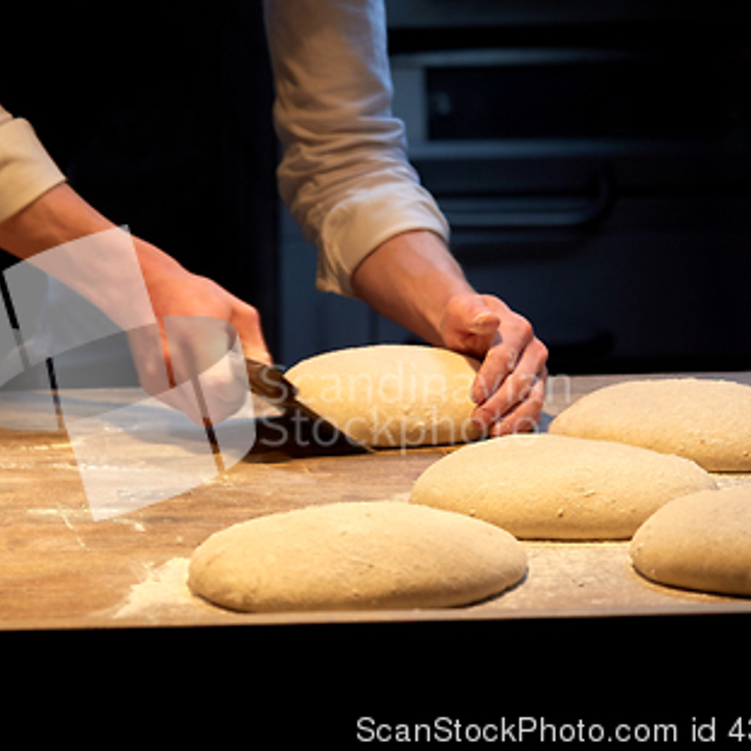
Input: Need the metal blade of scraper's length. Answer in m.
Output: About 0.15 m
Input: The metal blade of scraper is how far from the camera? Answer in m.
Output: About 1.55 m
